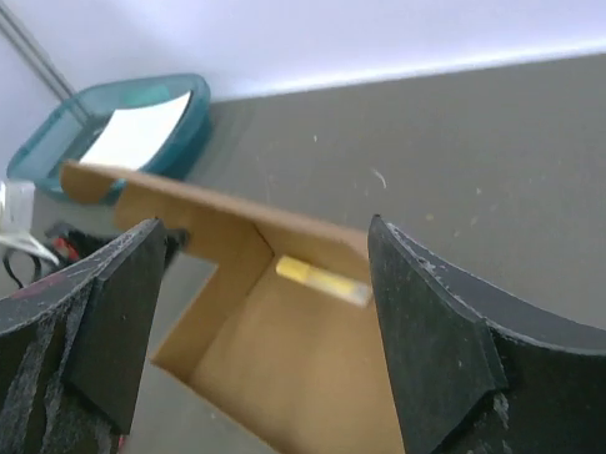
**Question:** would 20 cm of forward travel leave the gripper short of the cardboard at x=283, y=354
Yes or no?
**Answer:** No.

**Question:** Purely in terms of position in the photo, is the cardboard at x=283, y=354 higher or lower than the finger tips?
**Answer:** Lower.

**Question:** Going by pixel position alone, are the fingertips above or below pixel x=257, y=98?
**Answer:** Below.

